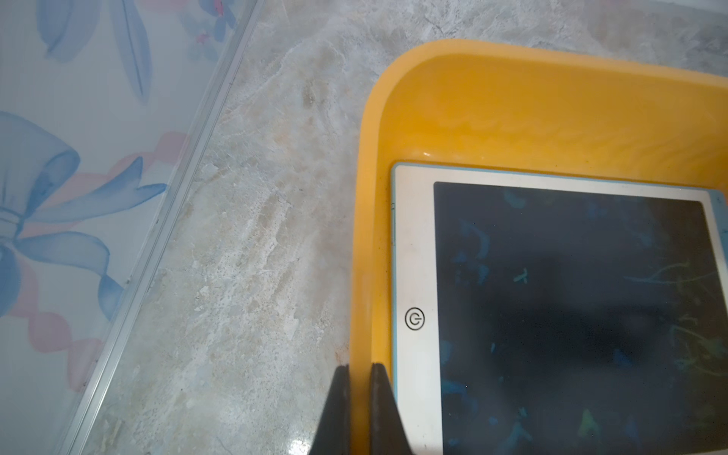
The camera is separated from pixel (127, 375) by 22.2 cm.
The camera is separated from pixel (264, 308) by 22.5 cm.
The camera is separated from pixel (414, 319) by 15.5 cm.
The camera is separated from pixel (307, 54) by 26.8 cm.
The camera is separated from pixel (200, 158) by 25.6 cm.
